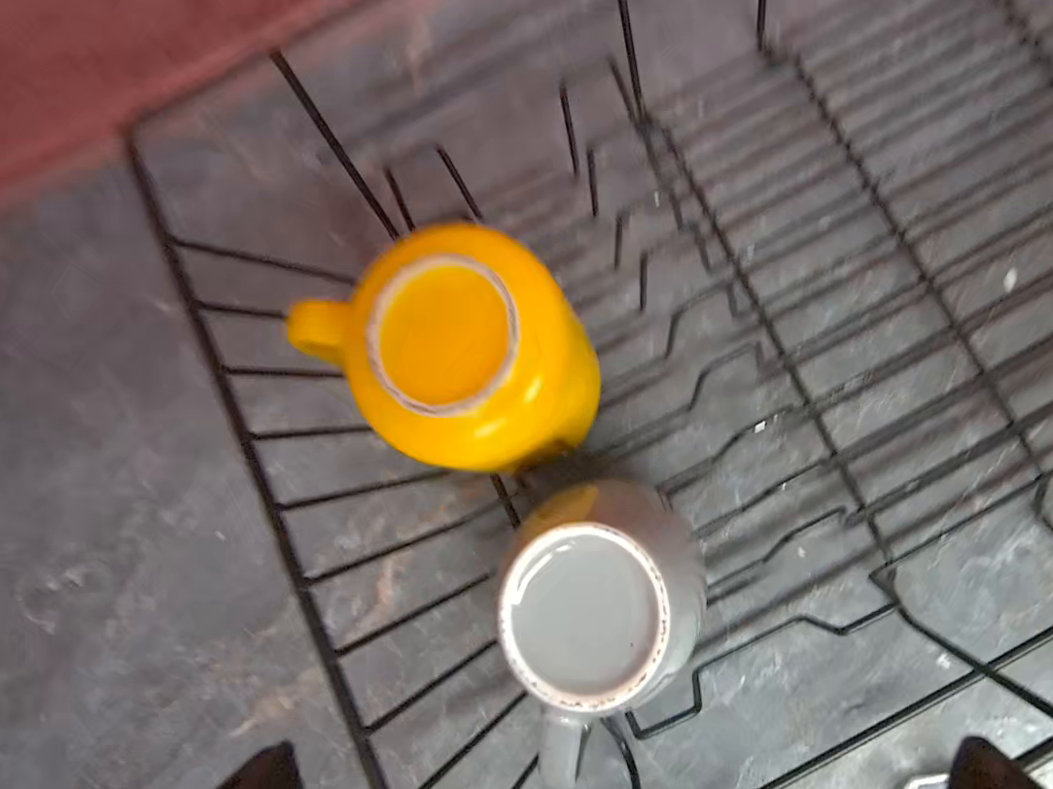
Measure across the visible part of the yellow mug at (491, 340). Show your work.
Real size ≈ 7.6 cm
Edge pixels: (366, 418), (564, 296)
Size in pixels = sqrt((564 - 366)^2 + (418 - 296)^2) = 233 px
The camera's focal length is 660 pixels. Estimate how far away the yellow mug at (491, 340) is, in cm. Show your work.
Distance = focal length * real size / size in pixels = 660 * 7.6 / 233 = 21.5 cm
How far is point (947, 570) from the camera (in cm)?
31.7
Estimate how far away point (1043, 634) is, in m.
0.31
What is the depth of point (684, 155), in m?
0.35
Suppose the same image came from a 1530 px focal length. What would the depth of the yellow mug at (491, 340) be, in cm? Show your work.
Distance = focal length * real size / size in pixels = 1530 * 7.6 / 233 = 49.9 cm
